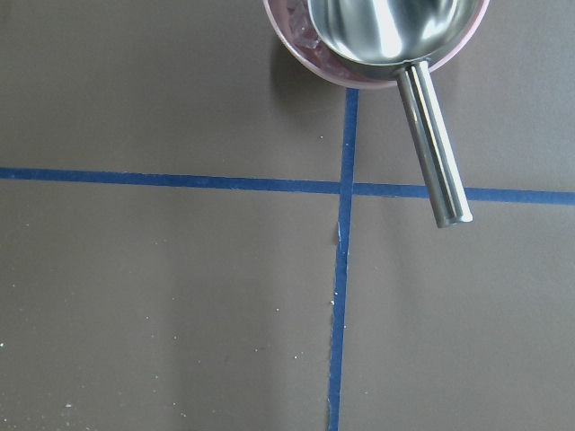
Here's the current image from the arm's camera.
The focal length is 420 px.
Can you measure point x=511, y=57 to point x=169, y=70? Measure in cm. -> Roughly 27.7 cm.
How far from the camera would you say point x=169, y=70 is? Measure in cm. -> I'd say 34.7 cm.
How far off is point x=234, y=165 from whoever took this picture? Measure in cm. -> Looks like 34.6 cm.
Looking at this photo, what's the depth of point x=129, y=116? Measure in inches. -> I'd estimate 13.8 in.
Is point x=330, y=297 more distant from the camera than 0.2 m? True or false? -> True
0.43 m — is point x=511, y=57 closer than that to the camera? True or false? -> True
